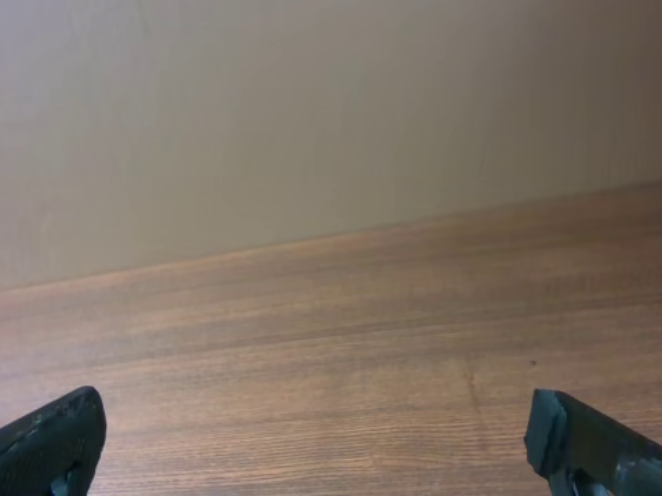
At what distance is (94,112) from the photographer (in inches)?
22.46

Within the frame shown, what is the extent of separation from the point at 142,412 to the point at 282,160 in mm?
347

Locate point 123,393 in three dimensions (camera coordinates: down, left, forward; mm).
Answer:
(134, 191, 407)

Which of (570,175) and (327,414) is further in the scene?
(570,175)

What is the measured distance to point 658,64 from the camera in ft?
1.721

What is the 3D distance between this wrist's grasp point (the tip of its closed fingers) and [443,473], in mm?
221

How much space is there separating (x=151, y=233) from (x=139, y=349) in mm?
228

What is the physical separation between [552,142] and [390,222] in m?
0.228

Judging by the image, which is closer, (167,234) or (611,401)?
(611,401)

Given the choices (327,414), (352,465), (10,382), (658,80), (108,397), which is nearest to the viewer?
(352,465)

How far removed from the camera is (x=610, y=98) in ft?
1.783

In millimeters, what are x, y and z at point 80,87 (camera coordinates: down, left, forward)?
(-204, 317, 557)

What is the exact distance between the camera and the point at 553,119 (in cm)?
55.7

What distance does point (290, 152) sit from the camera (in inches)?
23.09

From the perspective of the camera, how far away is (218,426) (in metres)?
0.347

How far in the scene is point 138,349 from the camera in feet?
1.538

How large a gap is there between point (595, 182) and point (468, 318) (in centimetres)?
32.7

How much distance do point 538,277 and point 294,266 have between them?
281 millimetres

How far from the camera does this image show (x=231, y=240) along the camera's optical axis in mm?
647

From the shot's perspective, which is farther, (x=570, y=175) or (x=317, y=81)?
(x=570, y=175)

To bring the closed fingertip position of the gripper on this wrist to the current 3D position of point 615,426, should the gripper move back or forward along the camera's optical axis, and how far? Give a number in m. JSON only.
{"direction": "back", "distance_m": 0.020}

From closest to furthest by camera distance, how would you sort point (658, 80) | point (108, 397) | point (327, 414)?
point (327, 414), point (108, 397), point (658, 80)

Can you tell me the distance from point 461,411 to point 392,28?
1.384 ft

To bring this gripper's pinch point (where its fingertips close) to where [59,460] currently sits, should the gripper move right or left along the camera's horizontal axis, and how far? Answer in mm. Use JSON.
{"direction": "left", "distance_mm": 46}

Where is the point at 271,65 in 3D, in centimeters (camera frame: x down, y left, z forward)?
(-22.1, 7.3, 53.9)

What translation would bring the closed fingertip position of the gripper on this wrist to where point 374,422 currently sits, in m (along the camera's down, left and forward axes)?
(0.091, -0.033, 0.226)

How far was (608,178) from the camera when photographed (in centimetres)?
58.8
